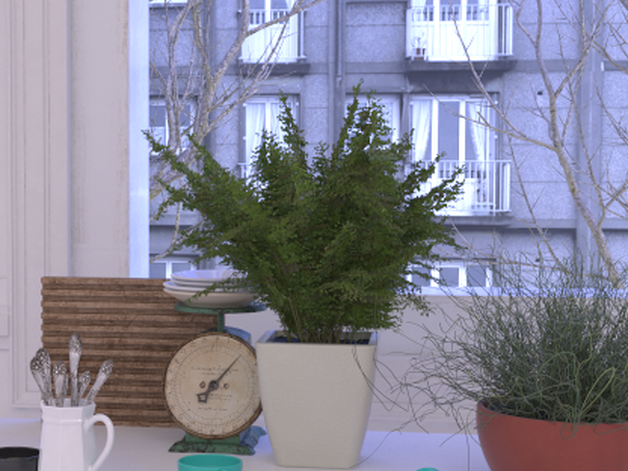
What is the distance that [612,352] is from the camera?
1810 millimetres

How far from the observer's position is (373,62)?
18.7 ft

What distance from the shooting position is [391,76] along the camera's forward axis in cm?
569

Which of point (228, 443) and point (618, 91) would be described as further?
point (618, 91)

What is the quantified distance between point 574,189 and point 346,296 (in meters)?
2.31

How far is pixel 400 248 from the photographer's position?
6.06 feet

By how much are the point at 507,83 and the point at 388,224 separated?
156 inches

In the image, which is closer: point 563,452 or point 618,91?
point 563,452

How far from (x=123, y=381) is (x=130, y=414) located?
5 centimetres

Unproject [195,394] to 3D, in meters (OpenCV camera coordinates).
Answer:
(-0.17, 0.23, 1.95)

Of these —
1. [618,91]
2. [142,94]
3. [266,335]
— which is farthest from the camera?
[618,91]

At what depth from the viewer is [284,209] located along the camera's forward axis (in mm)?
1761

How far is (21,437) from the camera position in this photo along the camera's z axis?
2004 millimetres

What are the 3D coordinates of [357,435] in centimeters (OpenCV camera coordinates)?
(6, 27, 182)

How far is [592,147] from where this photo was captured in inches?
222

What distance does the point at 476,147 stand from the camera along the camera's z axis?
18.6 ft

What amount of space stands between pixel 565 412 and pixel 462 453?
0.36 m

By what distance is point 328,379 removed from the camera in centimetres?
180

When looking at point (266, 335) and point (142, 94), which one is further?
point (142, 94)

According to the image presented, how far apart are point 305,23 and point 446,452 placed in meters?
3.94

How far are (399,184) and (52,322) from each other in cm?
66

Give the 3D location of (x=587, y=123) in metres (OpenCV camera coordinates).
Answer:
(1.11, -0.46, 5.64)

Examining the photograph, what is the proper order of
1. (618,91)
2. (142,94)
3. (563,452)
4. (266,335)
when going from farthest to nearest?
(618,91) > (142,94) > (266,335) > (563,452)
